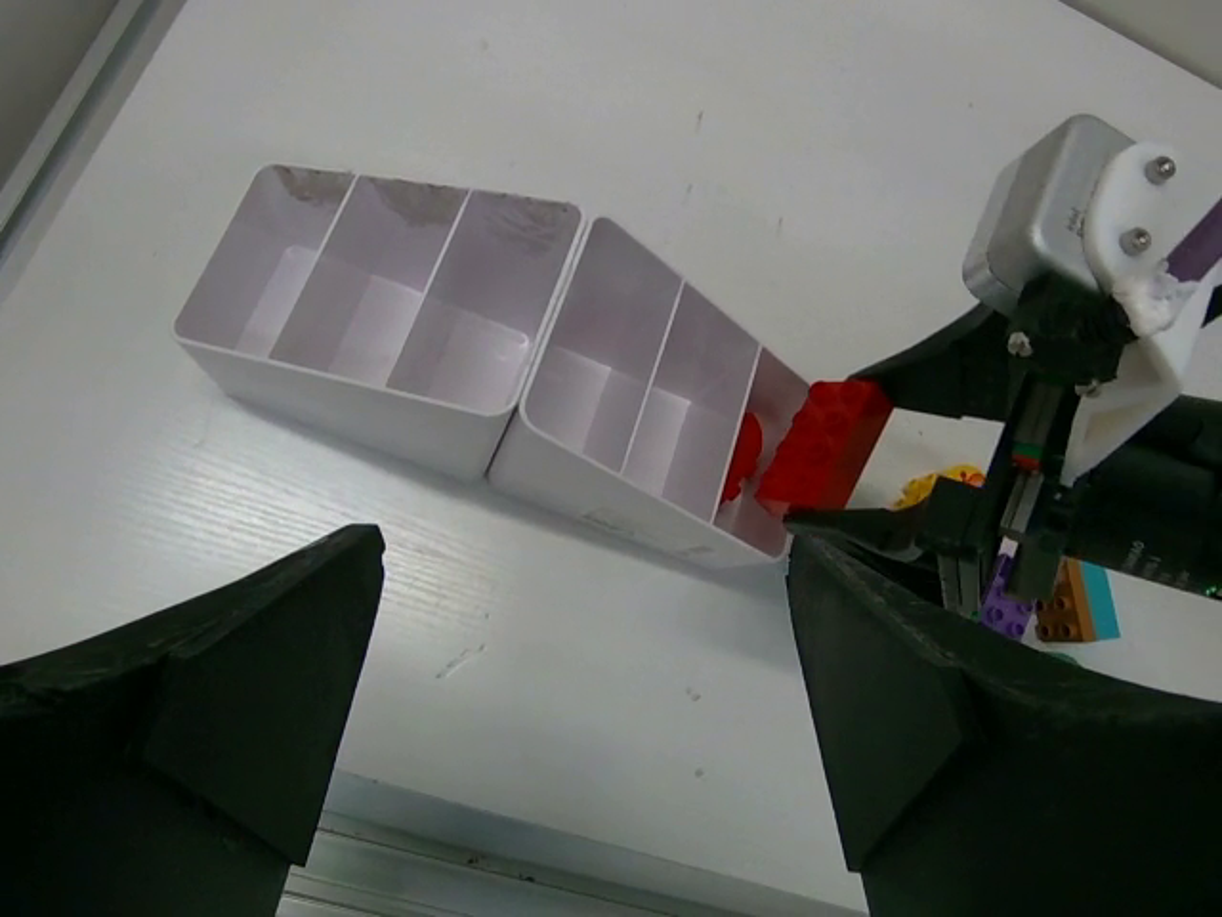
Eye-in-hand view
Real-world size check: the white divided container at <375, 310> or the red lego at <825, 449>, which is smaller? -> The red lego.
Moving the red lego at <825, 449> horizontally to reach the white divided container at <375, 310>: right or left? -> Left.
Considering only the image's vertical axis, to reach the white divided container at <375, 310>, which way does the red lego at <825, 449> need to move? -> Up.
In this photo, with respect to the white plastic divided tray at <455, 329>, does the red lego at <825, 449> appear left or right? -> Right.
